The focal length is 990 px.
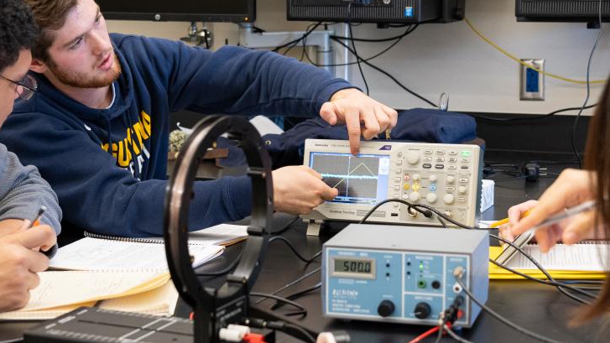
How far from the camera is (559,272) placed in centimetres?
167

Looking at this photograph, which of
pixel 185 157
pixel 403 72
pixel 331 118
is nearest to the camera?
pixel 185 157

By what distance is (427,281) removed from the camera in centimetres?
135

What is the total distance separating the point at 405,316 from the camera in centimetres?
136

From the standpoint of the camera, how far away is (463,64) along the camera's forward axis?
10.1 feet

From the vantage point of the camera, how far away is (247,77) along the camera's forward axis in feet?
7.72

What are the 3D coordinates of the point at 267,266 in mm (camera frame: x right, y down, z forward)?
(-67, 168, 1750)

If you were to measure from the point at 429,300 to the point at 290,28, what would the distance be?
2.00 meters

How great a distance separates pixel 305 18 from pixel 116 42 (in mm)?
716

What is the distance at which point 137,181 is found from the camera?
1985mm

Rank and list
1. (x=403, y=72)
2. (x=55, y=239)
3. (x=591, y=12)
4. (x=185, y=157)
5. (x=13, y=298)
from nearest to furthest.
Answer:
(x=185, y=157)
(x=13, y=298)
(x=55, y=239)
(x=591, y=12)
(x=403, y=72)

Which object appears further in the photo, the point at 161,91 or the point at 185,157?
the point at 161,91

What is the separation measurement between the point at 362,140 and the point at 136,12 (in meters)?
1.27

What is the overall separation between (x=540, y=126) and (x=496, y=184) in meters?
0.52

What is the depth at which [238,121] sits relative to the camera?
118 cm

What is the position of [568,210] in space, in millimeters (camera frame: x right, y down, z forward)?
(342, 51, 1315)

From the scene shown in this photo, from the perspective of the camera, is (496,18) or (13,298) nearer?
(13,298)

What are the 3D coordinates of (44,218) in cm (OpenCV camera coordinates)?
(-47, 8, 176)

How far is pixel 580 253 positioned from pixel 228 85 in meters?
0.95

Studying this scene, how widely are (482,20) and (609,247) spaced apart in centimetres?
209

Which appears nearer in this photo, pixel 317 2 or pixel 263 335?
pixel 263 335

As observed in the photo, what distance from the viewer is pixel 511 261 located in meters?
1.72

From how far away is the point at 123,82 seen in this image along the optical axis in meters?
2.21
